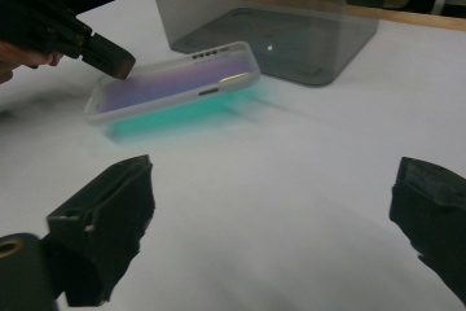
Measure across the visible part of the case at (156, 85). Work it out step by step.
Actual span ≈ 14.9 cm
Edges: (88, 103), (255, 61)
Span in pixels = √((255 − 88)² + (103 − 61)²) = 172 px
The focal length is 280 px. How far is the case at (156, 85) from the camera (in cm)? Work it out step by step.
Distance from the camera = focal length × actual span / span in pixels = 280 × 14.9 / 172 = 24.3 cm
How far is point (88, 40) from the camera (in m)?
0.246
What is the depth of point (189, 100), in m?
0.233
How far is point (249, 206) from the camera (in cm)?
18.3
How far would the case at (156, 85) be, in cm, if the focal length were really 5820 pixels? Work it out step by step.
Distance from the camera = focal length × actual span / span in pixels = 5820 × 14.9 / 172 = 504.2 cm
